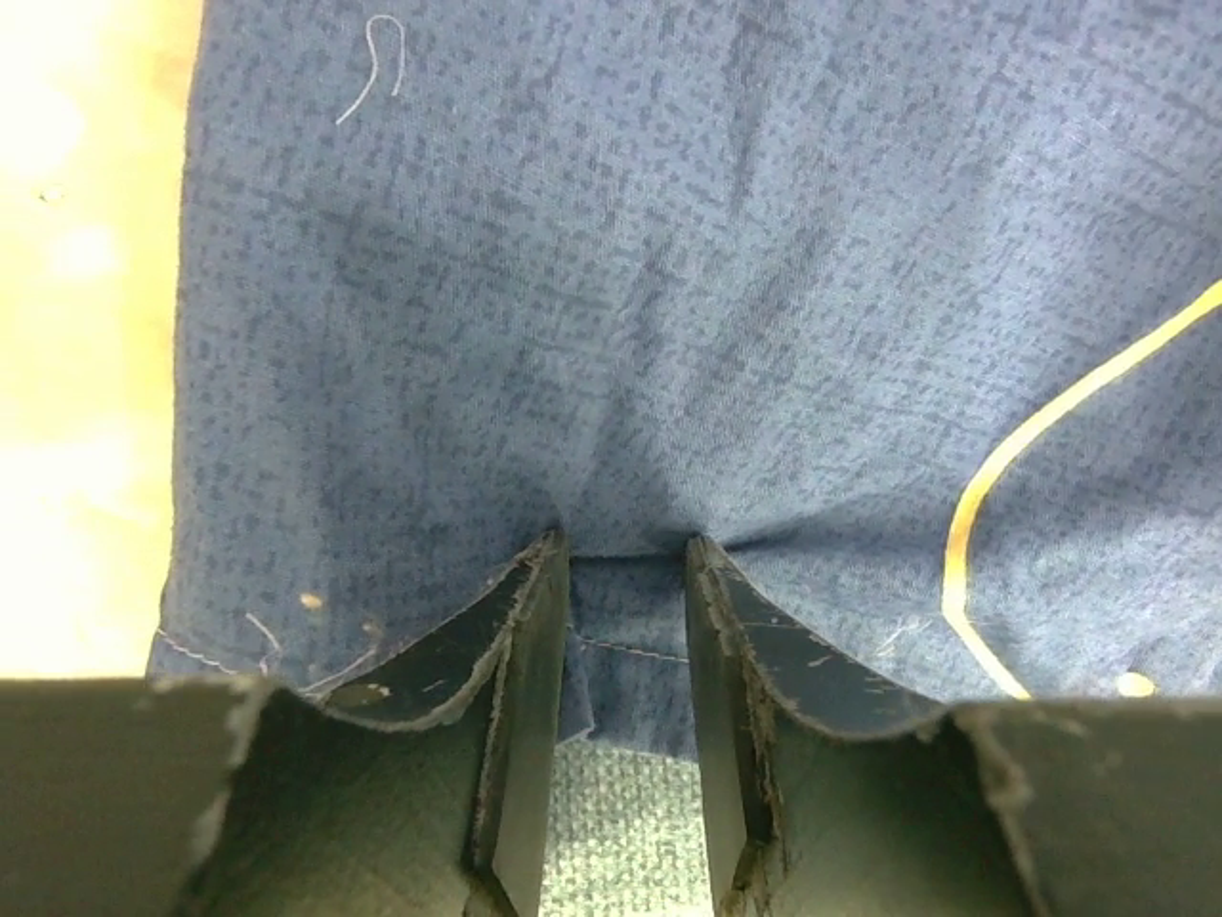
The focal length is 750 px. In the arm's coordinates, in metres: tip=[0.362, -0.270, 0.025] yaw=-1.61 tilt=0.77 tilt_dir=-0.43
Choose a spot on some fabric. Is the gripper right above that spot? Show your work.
Fabric: at (634, 276)
Going straight down, the gripper lands at: (625, 555)
Gap right in the image ≈ -0.002 m
Gap up in the image ≈ 0.054 m
Image right, in the arm's axes = (cos(yaw), sin(yaw)) = (cos(-1.61), sin(-1.61)) = (-0.039, -0.999)
Image up, in the arm's axes = (-sin(yaw), cos(yaw)) = (0.999, -0.039)
Move = gap right · image right + gap up · image up = -0.002 · (-0.039, -0.999) + 0.054 · (0.999, -0.039) = (0.054, 0.000) m
New position = tip + move = (0.362, -0.270) + (0.054, 0.000) = (0.416, -0.270) m
Distance to move = √(0.054² + 0.000²) = 0.054 m
Lined up (within 0.02 m)? 0.054 ≥ 0.02, so no
